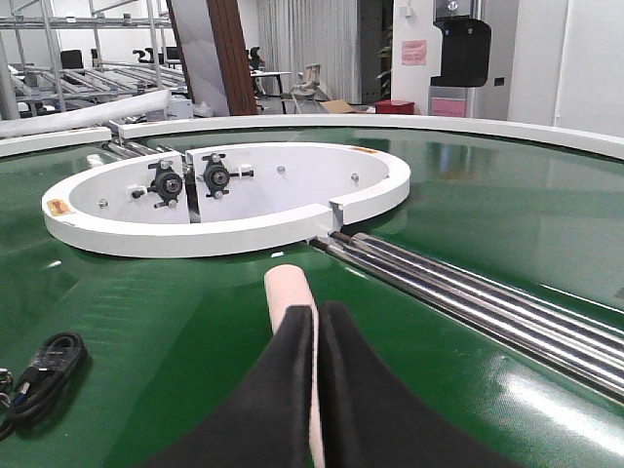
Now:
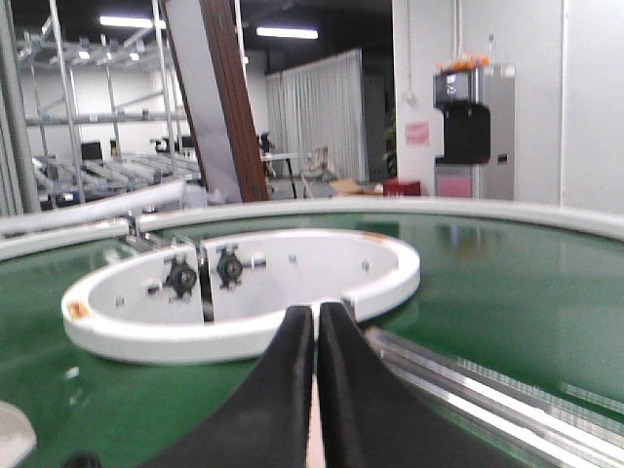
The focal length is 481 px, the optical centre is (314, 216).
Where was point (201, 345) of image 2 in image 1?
[185, 241]
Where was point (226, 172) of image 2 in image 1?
[213, 82]
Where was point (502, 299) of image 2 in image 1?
[488, 209]
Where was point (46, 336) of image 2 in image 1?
[28, 232]
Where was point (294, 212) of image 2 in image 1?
[284, 124]
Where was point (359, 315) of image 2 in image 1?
[345, 219]
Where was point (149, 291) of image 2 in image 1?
[134, 194]
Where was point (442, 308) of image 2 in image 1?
[428, 216]
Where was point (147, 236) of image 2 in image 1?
[131, 144]
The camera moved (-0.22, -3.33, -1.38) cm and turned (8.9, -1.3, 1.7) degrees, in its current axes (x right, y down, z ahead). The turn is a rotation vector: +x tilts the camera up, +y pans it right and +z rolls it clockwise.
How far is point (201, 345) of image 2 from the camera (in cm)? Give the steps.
In image 1: (185, 241)
Lens distortion: small
Without the rotation = (185, 241) rotated by (-8.9, 1.3, -1.7) degrees = (196, 321)
Parallax in y = 321 - 345 = -24 px
Pixels from centre = 321 - 216 = 105 px
Depth = (focal length · move down - pixels from centre · move ahead) / parallax = (481 · (-3.33) - 105 · (-1.38)) / (-24) = (-1601.73 - (-144.9)) / (-24) = -1456.83 / (-24) = 60.7 cm
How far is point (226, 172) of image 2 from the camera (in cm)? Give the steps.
In image 1: (213, 82)
Lens distortion: small
Without the rotation = (213, 82) rotated by (-8.9, 1.3, -1.7) degrees = (224, 163)
Parallax in y = 163 - 172 = -9 px, too small to triangulate
Estimated depth ≈ 215.9 cm
